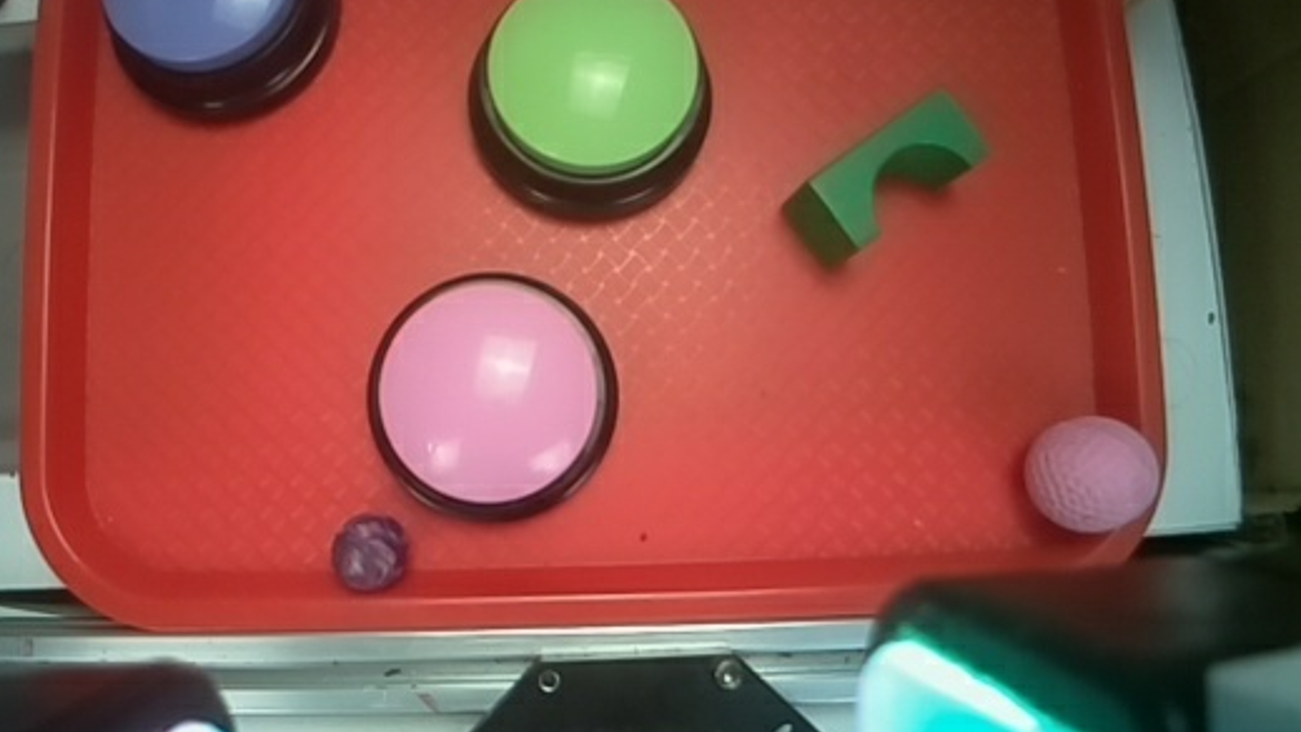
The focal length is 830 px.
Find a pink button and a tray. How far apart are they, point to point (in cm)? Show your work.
Pink button: at (487, 392), depth ≈ 26.7 cm
Tray: at (201, 402), depth ≈ 30.1 cm
Difference across the image ≈ 10.8 cm
Depth difference = 30.1 − 26.7 = 3.4 cm
Total distance = √(difference across the image² + depth difference²) = √(10.8² + 3.4²) = 11.3 cm
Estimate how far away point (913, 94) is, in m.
0.313
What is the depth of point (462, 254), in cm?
30.5
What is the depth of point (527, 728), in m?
0.269
